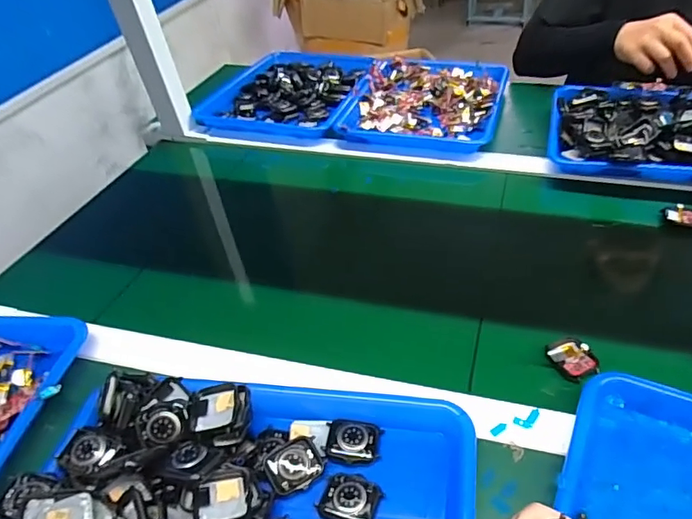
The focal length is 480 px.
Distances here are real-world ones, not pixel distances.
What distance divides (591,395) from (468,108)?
0.559 metres

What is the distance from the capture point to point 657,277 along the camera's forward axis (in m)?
1.188

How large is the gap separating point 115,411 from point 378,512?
225 millimetres

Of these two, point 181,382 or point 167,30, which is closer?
point 181,382

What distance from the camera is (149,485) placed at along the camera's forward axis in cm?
34.9

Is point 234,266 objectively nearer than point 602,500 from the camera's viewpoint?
No

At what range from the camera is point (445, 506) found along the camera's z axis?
1.127 feet

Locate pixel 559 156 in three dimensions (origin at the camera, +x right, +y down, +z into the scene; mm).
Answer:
(296, -140, 657)

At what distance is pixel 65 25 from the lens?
1356mm

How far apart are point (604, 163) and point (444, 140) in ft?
0.767

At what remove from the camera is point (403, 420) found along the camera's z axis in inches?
15.74

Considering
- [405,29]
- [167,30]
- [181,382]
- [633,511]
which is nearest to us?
[633,511]

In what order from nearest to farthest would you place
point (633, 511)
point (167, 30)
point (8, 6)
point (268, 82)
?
point (633, 511) < point (268, 82) < point (8, 6) < point (167, 30)

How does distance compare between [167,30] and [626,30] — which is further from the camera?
[167,30]

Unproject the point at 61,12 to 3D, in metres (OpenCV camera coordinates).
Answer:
(-0.685, -0.593, 1.350)

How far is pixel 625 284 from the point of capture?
0.995 meters

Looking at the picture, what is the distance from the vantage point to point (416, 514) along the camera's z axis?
1.133 feet

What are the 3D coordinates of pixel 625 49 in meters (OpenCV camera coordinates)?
(0.415, -0.306, 0.711)

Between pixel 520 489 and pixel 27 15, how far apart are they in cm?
146.3

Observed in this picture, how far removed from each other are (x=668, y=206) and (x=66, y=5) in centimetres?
144.1

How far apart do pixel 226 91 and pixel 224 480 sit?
0.747 metres

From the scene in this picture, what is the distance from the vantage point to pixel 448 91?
0.835 m

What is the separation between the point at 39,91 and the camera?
52.47 inches
